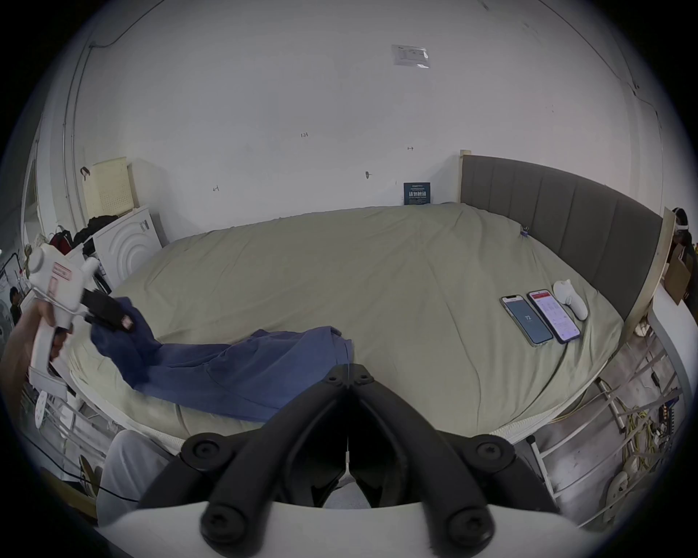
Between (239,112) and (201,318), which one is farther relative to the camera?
(239,112)

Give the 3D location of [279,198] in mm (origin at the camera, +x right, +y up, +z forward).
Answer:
(-433, 496, 1166)

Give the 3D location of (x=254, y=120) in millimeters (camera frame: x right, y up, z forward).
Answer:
(-556, 932, 895)

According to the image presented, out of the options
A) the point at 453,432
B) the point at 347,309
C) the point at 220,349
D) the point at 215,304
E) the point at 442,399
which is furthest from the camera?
the point at 215,304

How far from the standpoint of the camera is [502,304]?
36.7 centimetres

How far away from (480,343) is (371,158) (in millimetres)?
1122

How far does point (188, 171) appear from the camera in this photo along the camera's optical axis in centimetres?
99.7

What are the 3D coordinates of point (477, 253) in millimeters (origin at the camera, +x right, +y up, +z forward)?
(387, 79, 543)

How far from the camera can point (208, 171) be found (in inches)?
40.23

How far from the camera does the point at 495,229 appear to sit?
64.9cm

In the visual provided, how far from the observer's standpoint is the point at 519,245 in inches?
21.18

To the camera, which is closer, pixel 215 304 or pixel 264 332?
pixel 264 332

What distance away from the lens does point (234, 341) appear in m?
0.36

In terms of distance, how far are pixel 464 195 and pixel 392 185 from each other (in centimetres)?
43.7

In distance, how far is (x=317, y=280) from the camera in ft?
1.68

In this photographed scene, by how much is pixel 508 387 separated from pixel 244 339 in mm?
470

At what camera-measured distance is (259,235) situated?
0.87 meters

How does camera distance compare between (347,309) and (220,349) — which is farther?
(347,309)

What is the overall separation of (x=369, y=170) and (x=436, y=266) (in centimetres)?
85.3

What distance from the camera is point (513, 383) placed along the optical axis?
22.7 cm

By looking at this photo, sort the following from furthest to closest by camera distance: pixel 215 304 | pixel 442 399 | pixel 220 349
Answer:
pixel 215 304 → pixel 220 349 → pixel 442 399

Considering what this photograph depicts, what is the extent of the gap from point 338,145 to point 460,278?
1.00 m

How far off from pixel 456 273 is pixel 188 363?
619mm
